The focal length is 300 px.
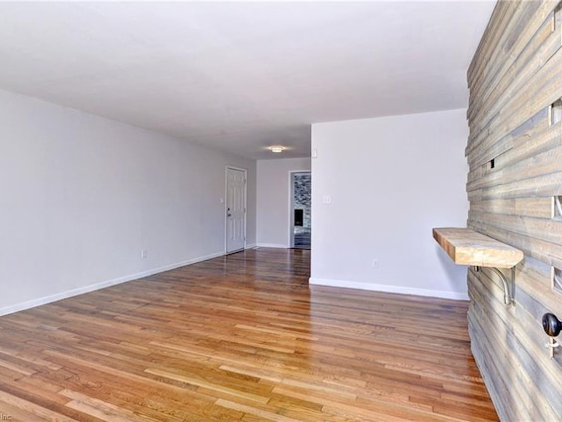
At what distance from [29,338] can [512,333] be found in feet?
11.7

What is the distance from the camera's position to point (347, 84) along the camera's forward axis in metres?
2.85

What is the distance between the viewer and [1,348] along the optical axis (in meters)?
2.52

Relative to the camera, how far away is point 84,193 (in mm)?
3984

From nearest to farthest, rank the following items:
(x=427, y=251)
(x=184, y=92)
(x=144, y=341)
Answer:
(x=144, y=341)
(x=184, y=92)
(x=427, y=251)

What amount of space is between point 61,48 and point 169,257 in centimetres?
367

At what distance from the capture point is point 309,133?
16.1 feet

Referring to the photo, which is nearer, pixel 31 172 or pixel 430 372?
pixel 430 372

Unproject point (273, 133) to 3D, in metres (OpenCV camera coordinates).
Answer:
(-0.12, -1.26, 4.93)

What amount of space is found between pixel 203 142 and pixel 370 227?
11.6 feet

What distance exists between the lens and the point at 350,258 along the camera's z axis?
13.6ft

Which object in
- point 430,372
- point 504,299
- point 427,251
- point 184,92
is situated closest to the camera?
point 504,299

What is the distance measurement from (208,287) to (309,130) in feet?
9.11

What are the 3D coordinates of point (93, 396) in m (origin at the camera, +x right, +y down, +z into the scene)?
(-1.14, 1.13, 1.89)

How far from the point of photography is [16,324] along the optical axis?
9.84 feet

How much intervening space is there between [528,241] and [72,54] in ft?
10.4

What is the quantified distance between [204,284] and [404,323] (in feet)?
9.06

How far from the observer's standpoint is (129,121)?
4.32 metres

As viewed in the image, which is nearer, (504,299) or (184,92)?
(504,299)

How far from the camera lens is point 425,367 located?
83.2 inches

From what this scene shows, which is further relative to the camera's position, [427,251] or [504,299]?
[427,251]

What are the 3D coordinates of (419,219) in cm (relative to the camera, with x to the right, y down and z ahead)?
(177, 11, 377)

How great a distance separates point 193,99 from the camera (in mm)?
3351
